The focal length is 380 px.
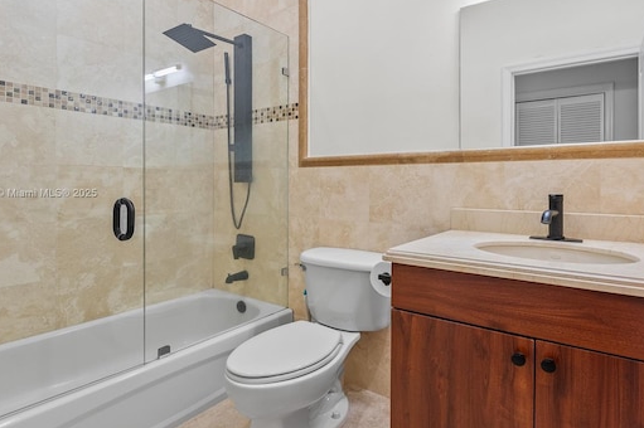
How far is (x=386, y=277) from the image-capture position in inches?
55.3

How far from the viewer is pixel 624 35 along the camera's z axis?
1204 millimetres

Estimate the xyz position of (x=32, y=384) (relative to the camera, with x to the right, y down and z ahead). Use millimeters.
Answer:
(-1252, 736, 1757)

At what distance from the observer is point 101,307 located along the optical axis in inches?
79.3

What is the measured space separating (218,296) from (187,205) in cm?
55

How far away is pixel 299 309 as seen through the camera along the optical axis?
215cm

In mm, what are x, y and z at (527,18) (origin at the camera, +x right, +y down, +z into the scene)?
(780, -743, 1372)

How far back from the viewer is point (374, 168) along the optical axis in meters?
1.78

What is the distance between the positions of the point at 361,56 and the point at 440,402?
4.98ft

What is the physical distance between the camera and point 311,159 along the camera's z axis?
200 cm

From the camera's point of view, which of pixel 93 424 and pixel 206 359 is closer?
pixel 93 424

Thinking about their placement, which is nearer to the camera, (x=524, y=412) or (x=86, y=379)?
(x=524, y=412)

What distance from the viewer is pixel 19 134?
1707 millimetres

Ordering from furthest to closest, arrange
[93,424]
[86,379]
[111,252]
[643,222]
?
[111,252] → [86,379] → [93,424] → [643,222]

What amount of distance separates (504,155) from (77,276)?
2030mm

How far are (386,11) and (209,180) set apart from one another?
4.20ft

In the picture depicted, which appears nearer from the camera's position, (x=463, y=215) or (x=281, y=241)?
(x=463, y=215)

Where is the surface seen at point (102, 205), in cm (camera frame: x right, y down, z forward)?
(-111, -5, 199)

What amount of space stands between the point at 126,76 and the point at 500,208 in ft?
6.30

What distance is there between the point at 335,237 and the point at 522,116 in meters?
1.00

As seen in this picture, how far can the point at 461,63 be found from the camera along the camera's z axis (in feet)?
5.02

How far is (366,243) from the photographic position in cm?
183

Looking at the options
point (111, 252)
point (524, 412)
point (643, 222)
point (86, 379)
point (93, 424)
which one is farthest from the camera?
point (111, 252)
